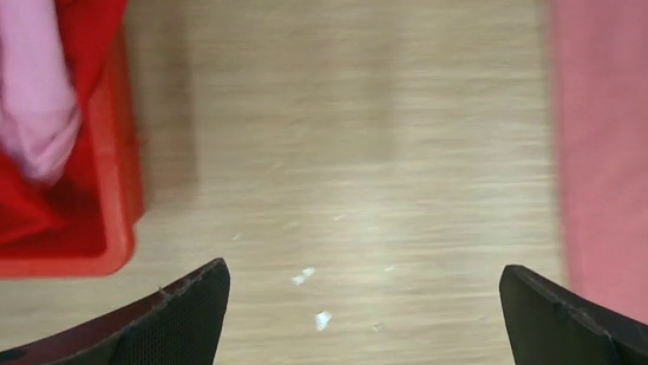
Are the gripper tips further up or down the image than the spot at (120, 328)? up
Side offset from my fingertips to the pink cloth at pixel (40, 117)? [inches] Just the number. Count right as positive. -7.2
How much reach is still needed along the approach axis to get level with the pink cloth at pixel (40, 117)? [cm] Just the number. 12.5
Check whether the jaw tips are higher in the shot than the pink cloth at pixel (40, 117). no
